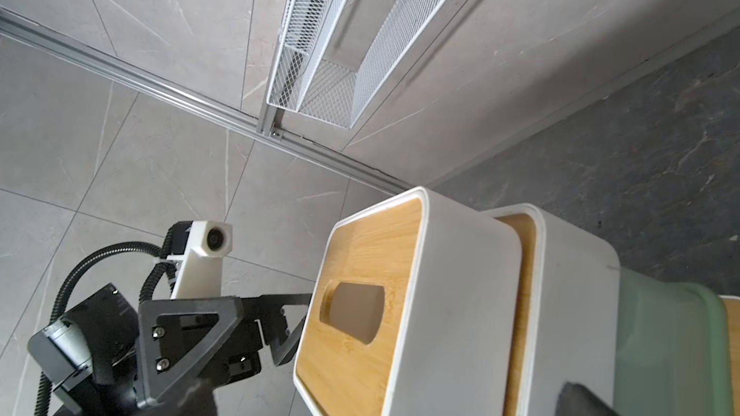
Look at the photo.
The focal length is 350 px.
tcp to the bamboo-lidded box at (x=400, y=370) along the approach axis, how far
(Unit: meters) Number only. 0.036
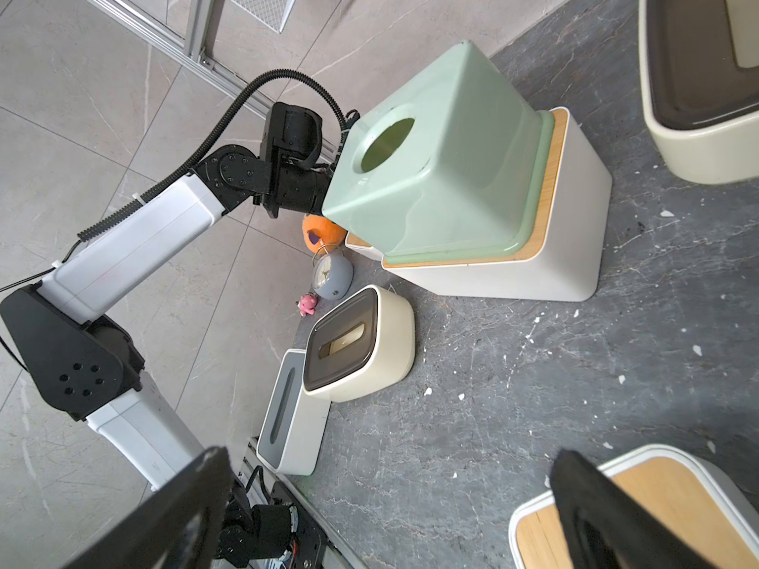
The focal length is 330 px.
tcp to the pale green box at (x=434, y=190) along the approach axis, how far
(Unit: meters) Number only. 0.162
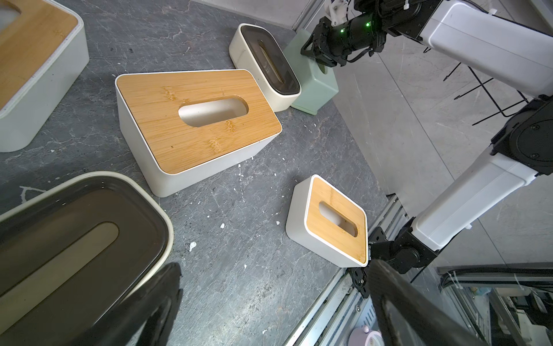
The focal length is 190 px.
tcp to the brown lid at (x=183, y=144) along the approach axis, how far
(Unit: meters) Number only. 0.159
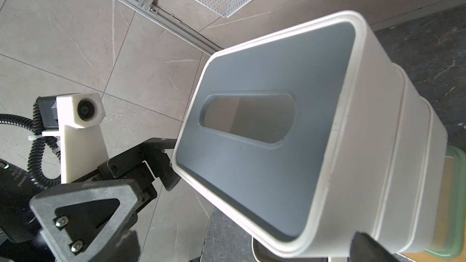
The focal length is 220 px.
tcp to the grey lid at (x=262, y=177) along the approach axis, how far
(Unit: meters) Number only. 0.039
